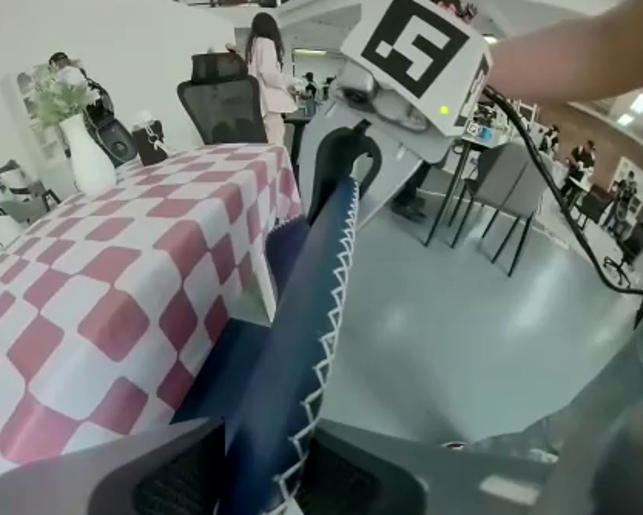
Input: How far away from the viewer does the spot at pixel (x=82, y=336) sit? Measure in millimeters. No need to be exact.
Output: 133 mm
Input: How far away from the viewer does the spot at pixel (x=461, y=295) sit? Measure in millimeters. No need to be exact.
Output: 1351 mm
Input: How far away from the viewer does the spot at pixel (x=424, y=329) sit? Measure in millimeters. No need to be exact.
Output: 1135 mm
Input: How far away from the viewer does the spot at pixel (x=410, y=329) sit? Measure in millimeters. No need to be exact.
Output: 1129 mm
Input: How far away from the viewer does the spot at pixel (x=375, y=116) sit? Measure in millimeters. No need to be exact.
Output: 185 mm
Input: How far away from the viewer does the spot at pixel (x=454, y=219) sit? Measure in millimeters. No need to be exact.
Output: 1938 mm
Input: Distance of the spot at pixel (x=430, y=295) from the lens? Measure in millimeters. No need to be exact.
Output: 1323 mm
